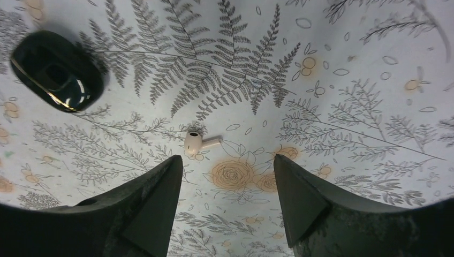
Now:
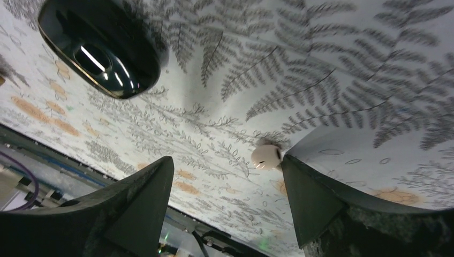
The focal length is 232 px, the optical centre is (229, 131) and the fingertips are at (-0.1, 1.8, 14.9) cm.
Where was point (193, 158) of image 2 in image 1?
[136, 173]
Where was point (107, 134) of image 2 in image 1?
[49, 175]
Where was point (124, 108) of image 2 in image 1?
[71, 136]
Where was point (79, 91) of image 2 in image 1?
[25, 129]
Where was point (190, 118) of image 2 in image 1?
[130, 128]
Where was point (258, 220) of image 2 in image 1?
[207, 235]
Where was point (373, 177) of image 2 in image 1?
[265, 141]
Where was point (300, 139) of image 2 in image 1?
[211, 122]
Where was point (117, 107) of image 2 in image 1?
[64, 136]
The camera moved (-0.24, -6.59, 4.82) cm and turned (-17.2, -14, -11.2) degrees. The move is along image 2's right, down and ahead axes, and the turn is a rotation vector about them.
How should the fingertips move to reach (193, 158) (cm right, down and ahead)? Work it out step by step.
In image 1: (136, 173)
Lens distortion: small
With the camera's turn undone = (136, 173) rotated by (17.2, 14, 11.2) degrees = (198, 90)
Parallax in y = 90 - 158 = -68 px
Pixels from centre = 90 - 131 = -41 px
Depth = (focal length * move down - pixels from centre * move ahead) / parallax = (232 * (-6.59) - (-41) * 4.82) / (-68) = (-1528.88 - (-197.62)) / (-68) = -1331.26 / (-68) = 19.6 cm
Right of the camera = (x - centre x) * depth / focal length = (193 - 229) * 19.6 / 232 = -3.0 cm
Down from the camera = (y - centre y) * depth / focal length = (158 - 131) * 19.6 / 232 = 2.3 cm
From the fingertips = (right, down, depth) - fingertips = (-3.0, 2.3, 19.6) - (-0.1, 1.8, 14.9) = (-2.9, 0.5, 4.7) cm
Between the fingers? no
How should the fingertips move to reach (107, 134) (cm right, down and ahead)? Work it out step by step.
In image 1: (49, 175)
Lens distortion: small
With the camera's turn undone = (49, 175) rotated by (17.2, 14, 11.2) degrees = (127, 77)
Parallax in y = 77 - 134 = -57 px
Pixels from centre = 77 - 131 = -54 px
Depth = (focal length * move down - pixels from centre * move ahead) / parallax = (232 * (-6.59) - (-54) * 4.82) / (-57) = (-1528.88 - (-260.28)) / (-57) = -1268.6 / (-57) = 22.3 cm
Right of the camera = (x - centre x) * depth / focal length = (107 - 229) * 22.3 / 232 = -11.7 cm
Down from the camera = (y - centre y) * depth / focal length = (134 - 131) * 22.3 / 232 = 0.3 cm
From the fingertips = (right, down, depth) - fingertips = (-11.7, 0.3, 22.3) - (-0.1, 1.8, 14.9) = (-11.6, -1.5, 7.4) cm
Between the fingers? no
